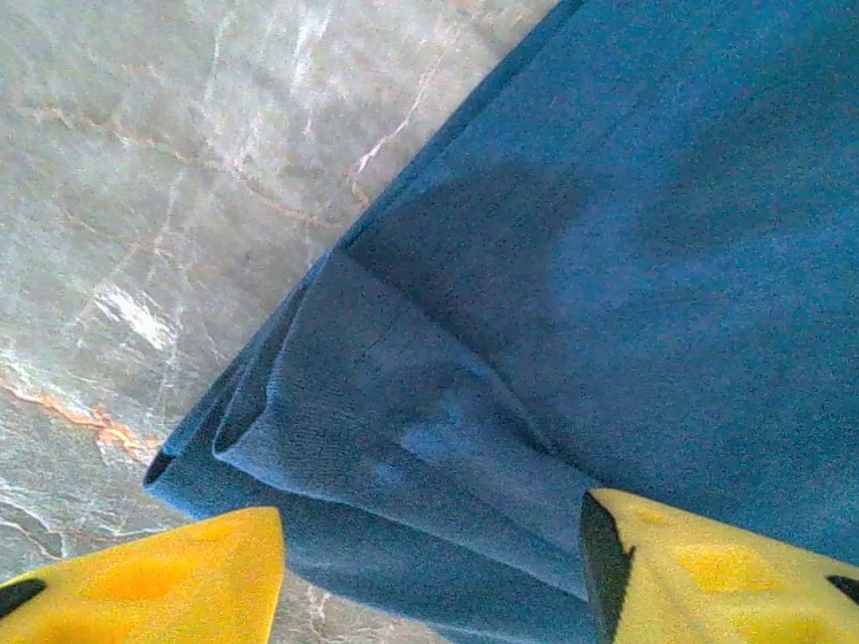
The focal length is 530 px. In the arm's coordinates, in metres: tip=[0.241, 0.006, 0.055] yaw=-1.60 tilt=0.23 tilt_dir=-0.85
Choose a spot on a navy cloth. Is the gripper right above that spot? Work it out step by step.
Navy cloth: pixel (600, 287)
Where the gripper would land: (407, 433)
Gap right in the picture ≈ 0.052 m
Gap up in the picture ≈ 0.029 m
Picture right, in the arm's axes = (cos(yaw), sin(yaw)) = (cos(-1.60), sin(-1.60)) = (-0.029, -1.000)
Picture up, in the arm's axes = (-sin(yaw), cos(yaw)) = (1.000, -0.029)
Move = gap right × picture right + gap up × picture up = 0.052 × (-0.029, -1.000) + 0.029 × (1.000, -0.029) = (0.027, -0.053) m
Target = tip + move = (0.241, 0.006) + (0.027, -0.053) = (0.268, -0.047) m
Length of the move = √(0.027² + (-0.053)²) = 0.059 m
Lined up (within 0.02 m)? 0.059 ≥ 0.02, so no
